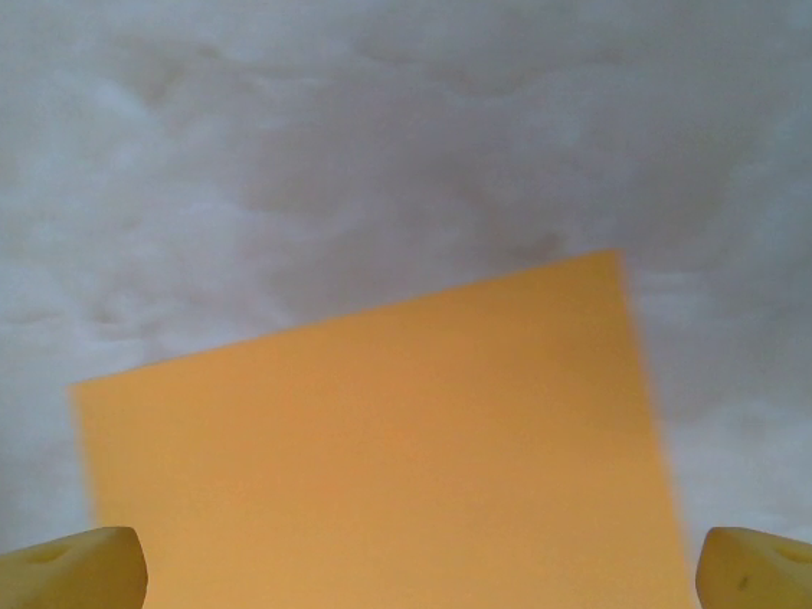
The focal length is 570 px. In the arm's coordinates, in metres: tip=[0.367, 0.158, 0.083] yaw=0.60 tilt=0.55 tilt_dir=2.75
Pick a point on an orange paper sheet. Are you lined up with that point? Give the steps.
Orange paper sheet: at (411, 491)
Where the gripper would land: (501, 466)
Gap right in the image ≈ -0.028 m
Gap up in the image ≈ -0.009 m
Image right, in the arm's axes = (cos(yaw), sin(yaw)) = (cos(0.60), sin(0.60)) = (0.825, 0.565)
Image up, in the arm's axes = (-sin(yaw), cos(yaw)) = (-0.565, 0.825)
Move = gap right × image right + gap up × image up = -0.028 × (0.825, 0.565) + (-0.009) × (-0.565, 0.825) = (-0.018, -0.023) m
New position = tip + move = (0.367, 0.158) + (-0.018, -0.023) = (0.349, 0.135) m
Length of the move = √((-0.018)² + (-0.023)²) = 0.029 m
Lined up (within 0.02 m)? 0.029 ≥ 0.02, so no
